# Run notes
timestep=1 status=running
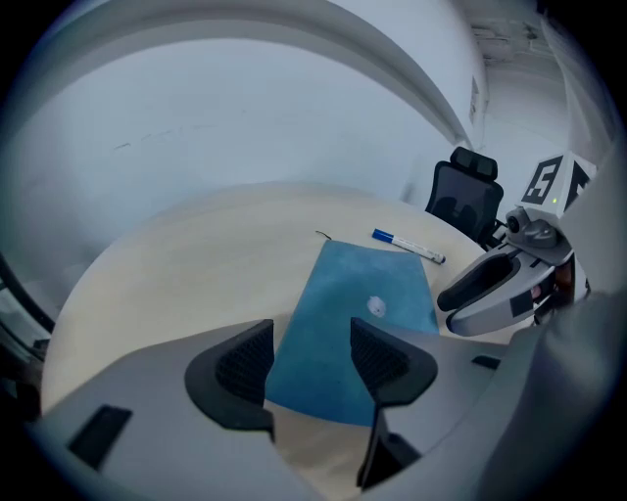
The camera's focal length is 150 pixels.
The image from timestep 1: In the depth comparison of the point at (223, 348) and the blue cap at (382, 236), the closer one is the point at (223, 348).
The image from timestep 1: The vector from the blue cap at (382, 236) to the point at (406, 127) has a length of 42.4 inches.
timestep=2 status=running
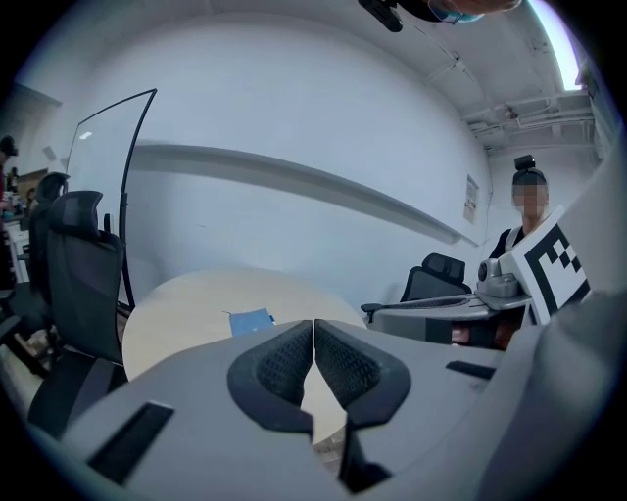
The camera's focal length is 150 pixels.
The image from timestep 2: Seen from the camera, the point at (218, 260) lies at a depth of 39.3 inches.
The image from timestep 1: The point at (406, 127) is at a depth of 29.6 inches.
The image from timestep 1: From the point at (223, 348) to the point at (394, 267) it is 8.1 inches.
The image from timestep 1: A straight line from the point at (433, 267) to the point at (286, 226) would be 11.1 inches long.
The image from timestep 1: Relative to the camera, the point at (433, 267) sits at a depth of 8.5 inches.
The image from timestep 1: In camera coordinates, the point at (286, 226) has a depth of 11.2 inches.
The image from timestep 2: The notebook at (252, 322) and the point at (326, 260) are 31.1 inches apart.
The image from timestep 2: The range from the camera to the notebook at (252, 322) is 20.3 inches.
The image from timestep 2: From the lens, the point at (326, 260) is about 47.3 inches away.
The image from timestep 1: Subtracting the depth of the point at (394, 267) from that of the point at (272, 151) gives 13.4 inches.
